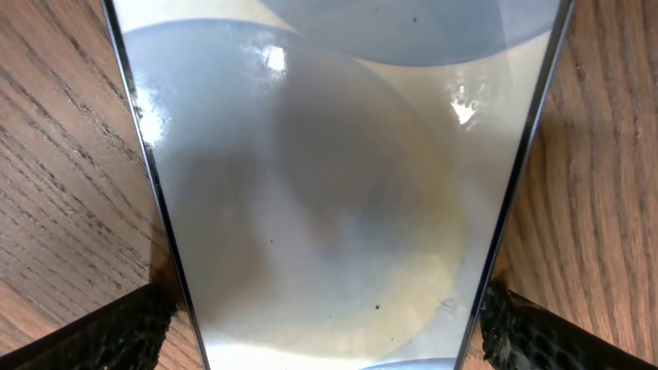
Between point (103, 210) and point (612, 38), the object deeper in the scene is point (103, 210).
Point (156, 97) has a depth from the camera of 7 cm.
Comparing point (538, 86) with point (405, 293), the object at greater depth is point (405, 293).
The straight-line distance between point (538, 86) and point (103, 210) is 10 cm.
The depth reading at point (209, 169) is 8 cm.
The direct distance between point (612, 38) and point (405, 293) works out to 7 cm.
